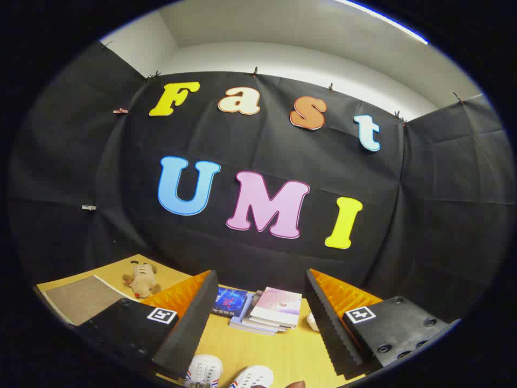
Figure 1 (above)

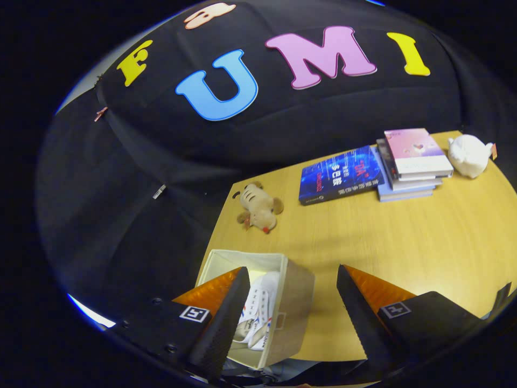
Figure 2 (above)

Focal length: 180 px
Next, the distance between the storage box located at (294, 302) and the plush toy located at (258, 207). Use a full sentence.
Measured in 3D, the distance from the storage box located at (294, 302) to the plush toy located at (258, 207) is 37.6 cm.
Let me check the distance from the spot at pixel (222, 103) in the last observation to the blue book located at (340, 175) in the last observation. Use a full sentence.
The distance of the spot at pixel (222, 103) in the last observation from the blue book located at (340, 175) in the last observation is about 57.4 cm.
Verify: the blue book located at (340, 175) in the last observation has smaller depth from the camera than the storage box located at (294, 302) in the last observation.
No
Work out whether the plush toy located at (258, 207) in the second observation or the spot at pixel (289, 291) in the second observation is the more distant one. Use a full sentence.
Between the plush toy located at (258, 207) in the second observation and the spot at pixel (289, 291) in the second observation, the greater distance from the camera belongs to the plush toy located at (258, 207) in the second observation.
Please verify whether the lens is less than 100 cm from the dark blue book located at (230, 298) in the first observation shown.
Yes
